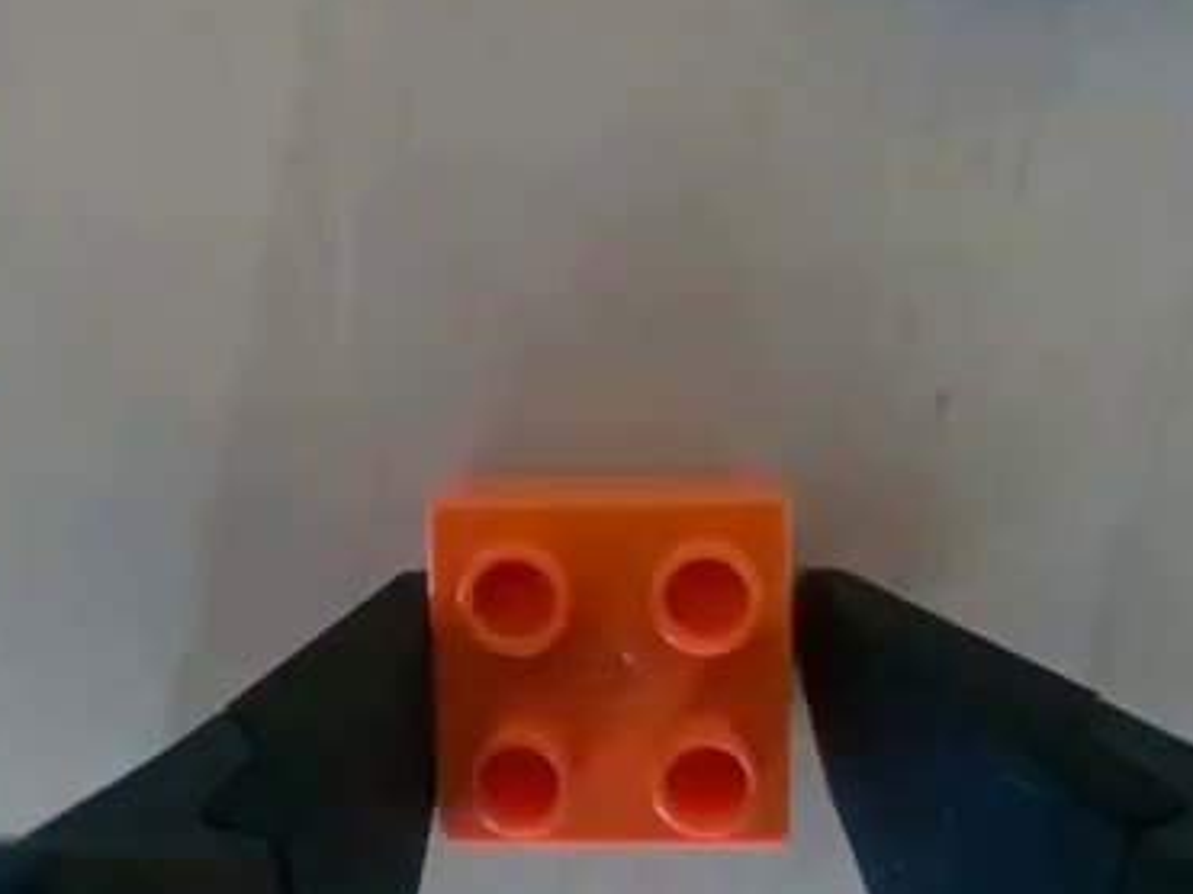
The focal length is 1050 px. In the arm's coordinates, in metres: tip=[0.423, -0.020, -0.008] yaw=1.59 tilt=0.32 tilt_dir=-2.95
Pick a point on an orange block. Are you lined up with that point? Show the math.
Orange block: pixel (615, 709)
Spot straight below the gripper: (622, 636)
Error right in the image ~ -0.001 m
Error up in the image ~ -0.004 m
Image right, in the arm's axes = (cos(yaw), sin(yaw)) = (cos(1.59), sin(1.59)) = (-0.019, 1.000)
Image up, in the arm's axes = (-sin(yaw), cos(yaw)) = (-1.000, -0.019)
Move = error right * image right + error up * image up = -0.001 * (-0.019, 1.000) + (-0.004) * (-1.000, -0.019) = (0.004, -0.001) m
New position = tip + move = (0.423, -0.020) + (0.004, -0.001) = (0.427, -0.021) m
Length of the move = sqrt(0.004**2 + (-0.001)**2) = 0.004 m
Lined up (within 0.02 m)? 0.004 < 0.02, so yes
